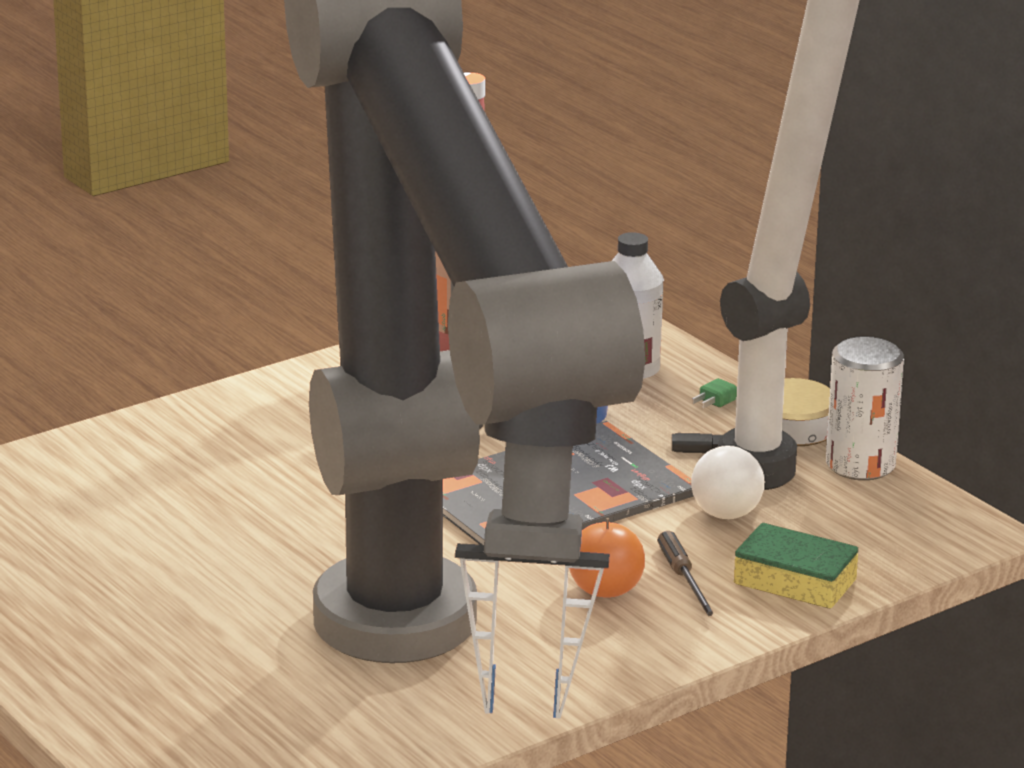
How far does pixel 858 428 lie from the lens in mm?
2855

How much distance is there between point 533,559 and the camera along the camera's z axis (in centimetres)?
227.0

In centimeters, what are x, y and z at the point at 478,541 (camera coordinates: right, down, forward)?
(-3.0, 14.2, 277.0)

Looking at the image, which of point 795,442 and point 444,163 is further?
point 795,442

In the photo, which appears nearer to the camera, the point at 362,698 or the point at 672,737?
the point at 362,698

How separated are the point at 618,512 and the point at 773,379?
0.622 feet

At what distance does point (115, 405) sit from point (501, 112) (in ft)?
4.823

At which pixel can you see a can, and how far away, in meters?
[864, 408], 2.844 meters

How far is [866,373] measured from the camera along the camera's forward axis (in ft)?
9.278

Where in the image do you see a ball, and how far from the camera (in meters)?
(727, 482), 2.773 meters

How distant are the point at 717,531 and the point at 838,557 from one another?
14.8 centimetres

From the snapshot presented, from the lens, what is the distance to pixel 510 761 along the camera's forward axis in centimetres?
246.6

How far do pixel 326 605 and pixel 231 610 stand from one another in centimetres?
10.5

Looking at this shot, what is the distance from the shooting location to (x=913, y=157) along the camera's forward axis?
10.950 ft

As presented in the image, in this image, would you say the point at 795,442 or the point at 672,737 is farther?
the point at 672,737

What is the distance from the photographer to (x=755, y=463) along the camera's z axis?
2793 millimetres

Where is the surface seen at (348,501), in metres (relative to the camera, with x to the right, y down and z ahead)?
(-0.137, 0.099, 2.575)

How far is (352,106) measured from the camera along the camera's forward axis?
95.70 inches

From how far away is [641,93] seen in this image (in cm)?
636.3
